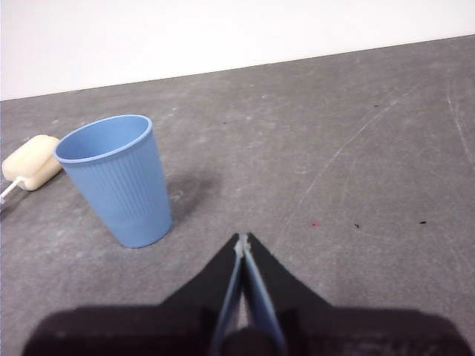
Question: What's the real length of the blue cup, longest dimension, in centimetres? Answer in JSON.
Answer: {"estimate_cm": 12.1}

